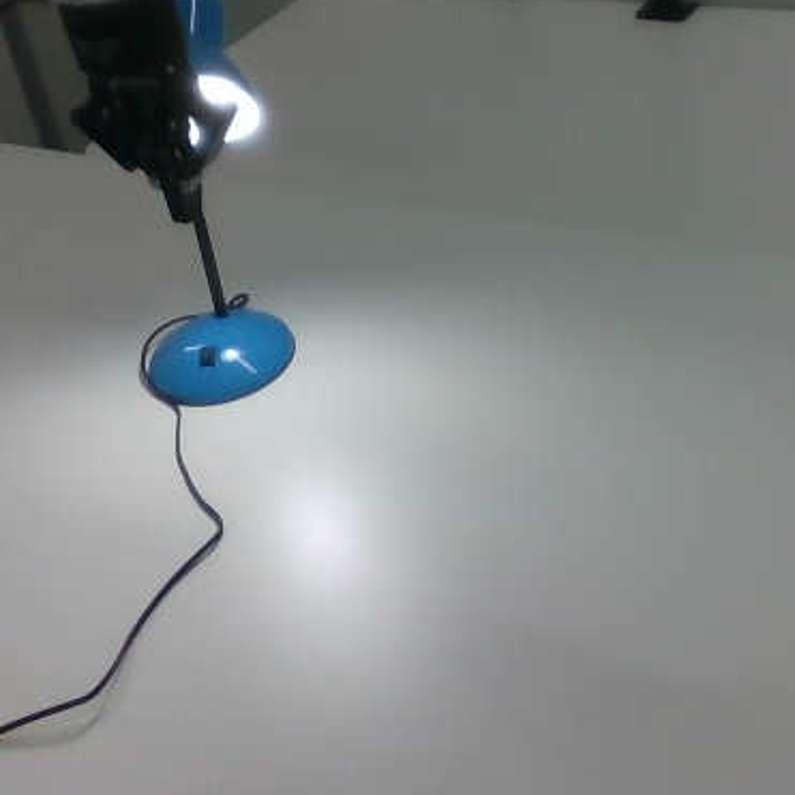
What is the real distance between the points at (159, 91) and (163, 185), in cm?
7.9
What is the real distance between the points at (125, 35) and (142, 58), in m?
0.019
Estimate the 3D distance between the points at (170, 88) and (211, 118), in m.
0.034
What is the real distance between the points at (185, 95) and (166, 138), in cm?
3.8
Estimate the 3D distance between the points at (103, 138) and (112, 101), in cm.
4.2
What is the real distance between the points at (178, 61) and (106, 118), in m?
0.090
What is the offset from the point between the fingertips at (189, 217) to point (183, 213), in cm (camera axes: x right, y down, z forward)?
-0.1, -0.2, -1.5
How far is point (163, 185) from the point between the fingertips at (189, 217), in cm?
3.5
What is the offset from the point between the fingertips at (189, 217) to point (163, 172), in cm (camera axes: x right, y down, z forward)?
-1.2, -3.1, -2.8
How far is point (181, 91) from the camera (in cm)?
88.0
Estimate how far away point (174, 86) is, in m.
0.880
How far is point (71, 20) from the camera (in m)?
0.847
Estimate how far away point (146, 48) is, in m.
0.855
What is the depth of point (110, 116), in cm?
92.9
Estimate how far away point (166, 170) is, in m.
0.925
